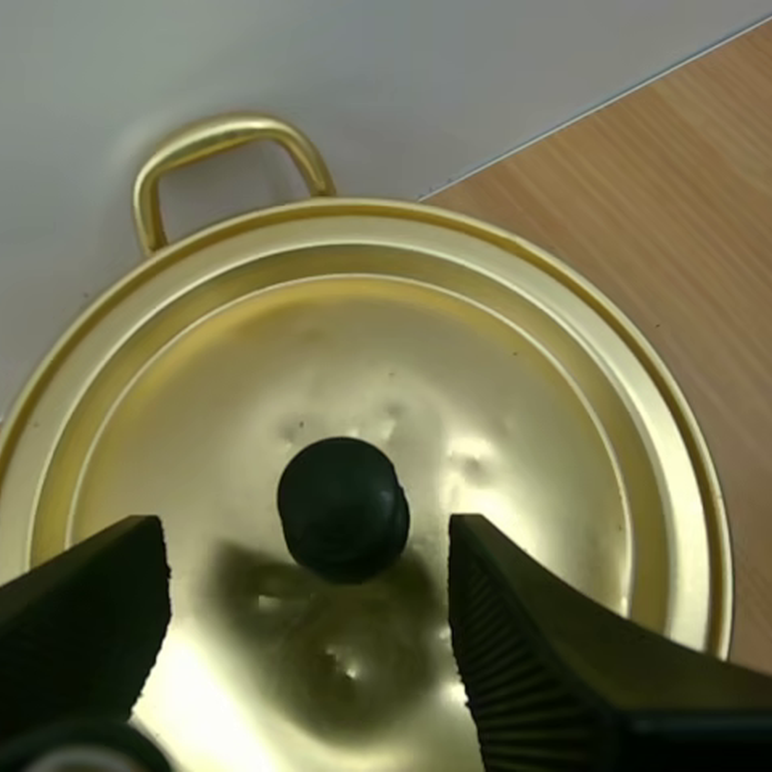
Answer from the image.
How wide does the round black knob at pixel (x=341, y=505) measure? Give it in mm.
My estimate is 24 millimetres.
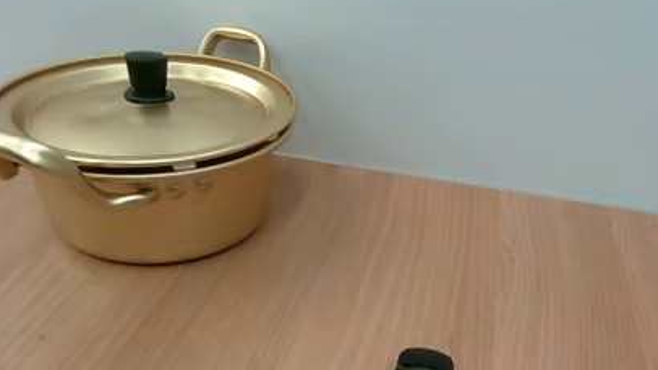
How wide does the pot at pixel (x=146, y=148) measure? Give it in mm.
My estimate is 136 millimetres.
